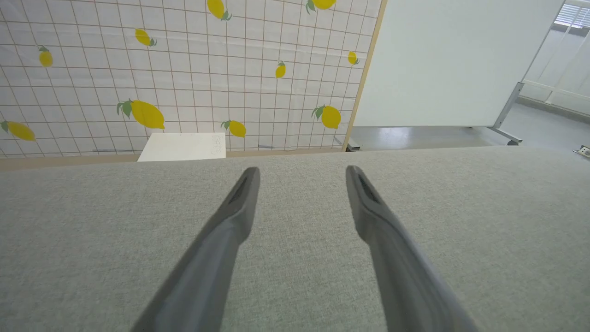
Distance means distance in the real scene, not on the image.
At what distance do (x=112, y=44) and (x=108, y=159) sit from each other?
35.4 centimetres

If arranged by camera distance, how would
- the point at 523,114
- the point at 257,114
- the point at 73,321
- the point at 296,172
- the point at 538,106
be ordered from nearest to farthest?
the point at 73,321
the point at 296,172
the point at 257,114
the point at 523,114
the point at 538,106

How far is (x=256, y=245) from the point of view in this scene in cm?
16.8

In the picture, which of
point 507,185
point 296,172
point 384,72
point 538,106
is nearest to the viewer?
point 296,172

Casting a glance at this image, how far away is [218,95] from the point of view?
0.69 metres

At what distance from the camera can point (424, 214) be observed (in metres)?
0.22

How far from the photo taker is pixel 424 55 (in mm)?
1005

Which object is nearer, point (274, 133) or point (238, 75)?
point (238, 75)

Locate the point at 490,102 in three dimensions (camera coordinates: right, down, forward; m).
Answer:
(1.148, -0.324, 1.283)

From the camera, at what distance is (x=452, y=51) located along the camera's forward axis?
1.03 metres

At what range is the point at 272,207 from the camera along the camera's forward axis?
204 millimetres

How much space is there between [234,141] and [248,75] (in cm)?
23.2

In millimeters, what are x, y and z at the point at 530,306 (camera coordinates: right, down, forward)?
(166, 105, 146)

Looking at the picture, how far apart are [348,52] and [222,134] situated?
0.49 m

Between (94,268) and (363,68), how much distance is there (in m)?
0.81

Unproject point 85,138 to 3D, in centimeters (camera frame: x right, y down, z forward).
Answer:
(-62.0, -5.7, 65.4)

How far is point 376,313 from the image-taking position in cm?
13.5

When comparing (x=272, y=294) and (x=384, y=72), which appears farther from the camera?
(x=384, y=72)

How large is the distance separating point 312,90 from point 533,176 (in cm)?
58.9

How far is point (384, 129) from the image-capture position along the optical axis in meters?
1.28

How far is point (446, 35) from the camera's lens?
0.98 meters

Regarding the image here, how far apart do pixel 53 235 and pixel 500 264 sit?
13.62 inches

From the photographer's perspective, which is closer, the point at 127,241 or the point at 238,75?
the point at 127,241
